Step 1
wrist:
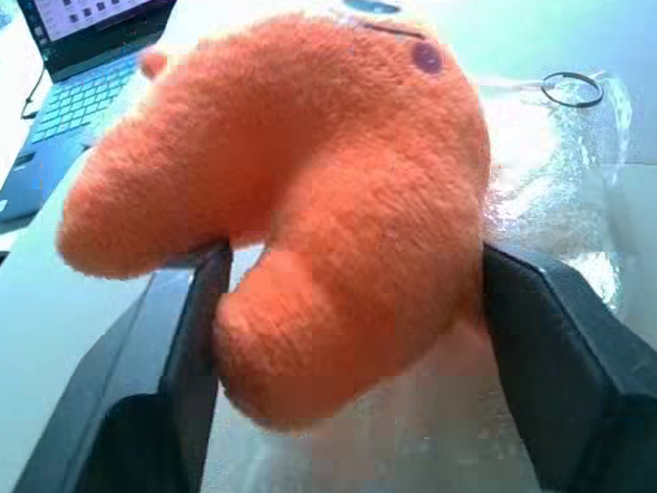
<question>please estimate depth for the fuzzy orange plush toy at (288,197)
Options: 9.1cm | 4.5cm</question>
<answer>9.1cm</answer>
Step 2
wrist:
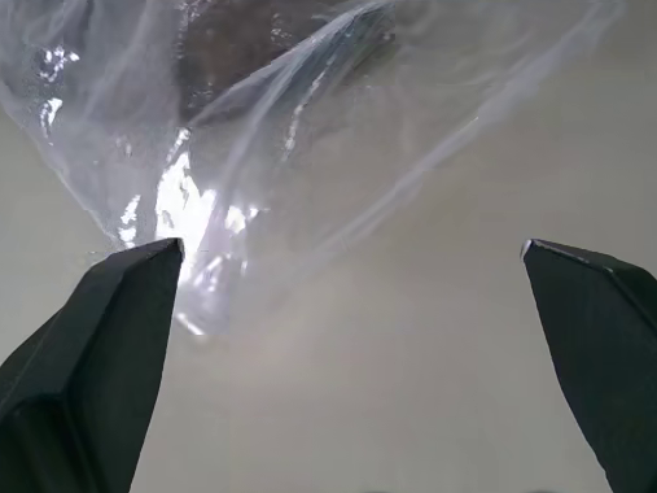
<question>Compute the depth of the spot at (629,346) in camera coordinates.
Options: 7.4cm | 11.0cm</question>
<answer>7.4cm</answer>
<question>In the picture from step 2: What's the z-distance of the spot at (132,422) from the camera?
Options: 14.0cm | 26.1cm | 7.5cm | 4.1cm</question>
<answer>7.5cm</answer>
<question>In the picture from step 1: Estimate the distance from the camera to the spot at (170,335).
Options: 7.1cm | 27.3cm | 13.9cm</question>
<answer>7.1cm</answer>
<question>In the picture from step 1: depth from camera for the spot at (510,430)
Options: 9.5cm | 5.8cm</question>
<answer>9.5cm</answer>
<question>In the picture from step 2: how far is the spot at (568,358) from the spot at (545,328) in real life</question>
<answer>0.9cm.</answer>
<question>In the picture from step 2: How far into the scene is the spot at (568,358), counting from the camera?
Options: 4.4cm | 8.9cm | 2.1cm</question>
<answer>8.9cm</answer>
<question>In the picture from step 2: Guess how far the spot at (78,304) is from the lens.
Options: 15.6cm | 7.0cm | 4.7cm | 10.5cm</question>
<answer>7.0cm</answer>
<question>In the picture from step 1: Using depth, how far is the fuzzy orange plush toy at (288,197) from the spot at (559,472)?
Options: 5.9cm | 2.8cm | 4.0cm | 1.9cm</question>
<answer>5.9cm</answer>
